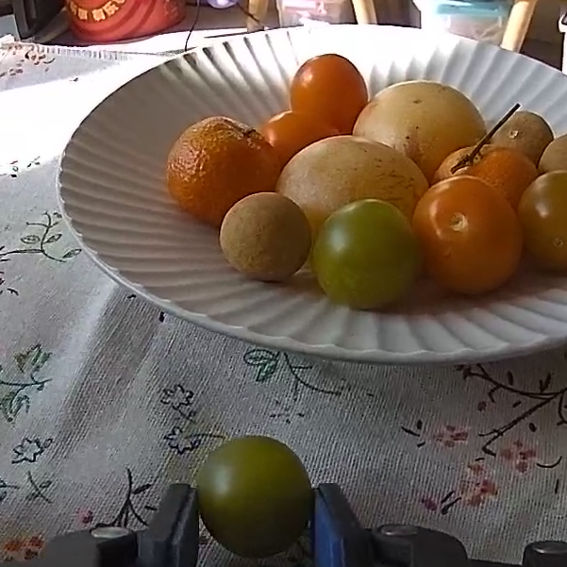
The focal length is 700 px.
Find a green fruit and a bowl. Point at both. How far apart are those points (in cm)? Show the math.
Green fruit: pixel (257, 493), depth ≈ 13.0 cm
Bowl: pixel (117, 207), depth ≈ 21.0 cm
Offset in the image plane ≈ 8.1 cm
Depth offset = 21.0 − 13.0 = 8.0 cm
Straight-line distance = √(offset in the image plane² + depth offset²) = √(8.1² + 8.0²) = 11.4 cm
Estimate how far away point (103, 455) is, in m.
0.181
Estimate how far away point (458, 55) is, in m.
0.274
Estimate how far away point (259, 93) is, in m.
0.274
